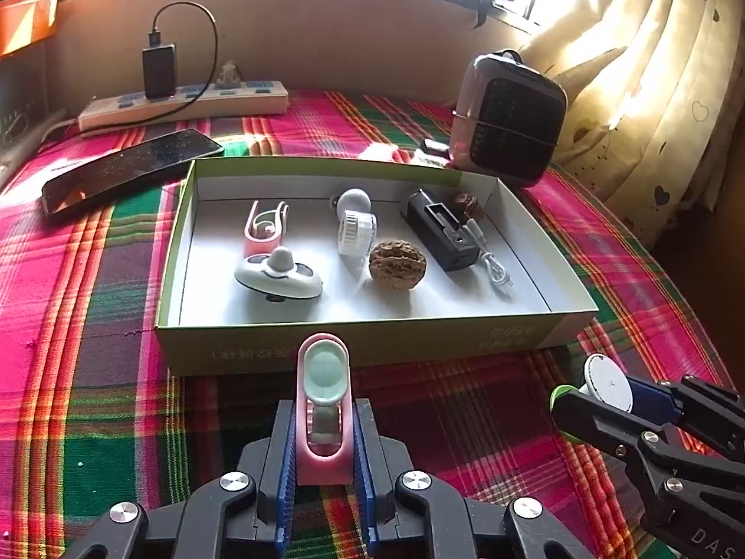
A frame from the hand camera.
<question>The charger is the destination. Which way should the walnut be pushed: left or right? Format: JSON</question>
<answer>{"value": "left"}</answer>
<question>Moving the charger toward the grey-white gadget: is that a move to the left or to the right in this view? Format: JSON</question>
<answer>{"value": "right"}</answer>
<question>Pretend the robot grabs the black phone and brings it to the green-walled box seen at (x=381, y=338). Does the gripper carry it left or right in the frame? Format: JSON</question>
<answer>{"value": "right"}</answer>
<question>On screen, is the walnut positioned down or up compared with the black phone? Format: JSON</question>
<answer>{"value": "down"}</answer>
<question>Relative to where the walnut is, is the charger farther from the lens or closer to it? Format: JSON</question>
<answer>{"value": "farther"}</answer>
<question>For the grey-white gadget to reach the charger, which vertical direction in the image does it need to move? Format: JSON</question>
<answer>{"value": "up"}</answer>
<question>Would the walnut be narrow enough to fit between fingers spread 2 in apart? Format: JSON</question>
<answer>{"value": true}</answer>
